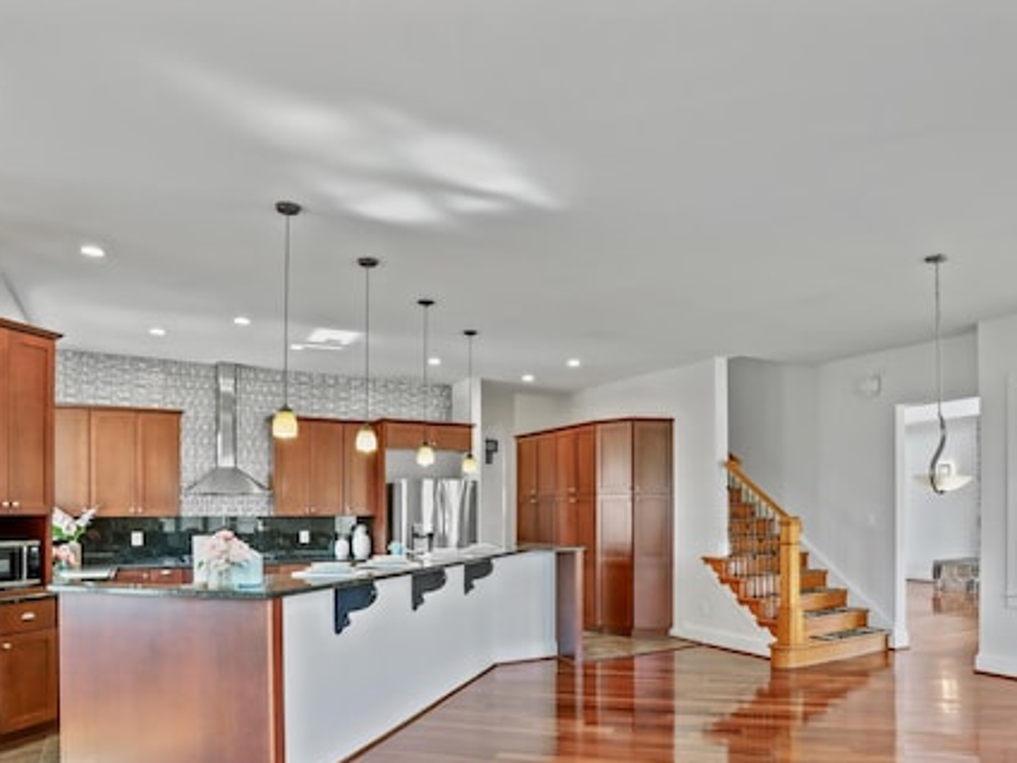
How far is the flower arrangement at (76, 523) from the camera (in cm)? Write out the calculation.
Endpoints: (51, 518), (95, 518)
Real size ≈ 32.3 cm
Size in pixels = 95 - 51 = 44 px
Focal length ≈ 760 px
Depth = focal length * real size / size in pixels = 760 * 32.3 / 44 = 557.9 cm
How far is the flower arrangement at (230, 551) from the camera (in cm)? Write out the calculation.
Endpoints: (194, 565), (256, 550)
Real size ≈ 26.2 cm
Size in pixels = sqrt((256 - 194)^2 + (565 - 550)^2) = 64 px
Depth = focal length * real size / size in pixels = 760 * 26.2 / 64 = 311.1 cm
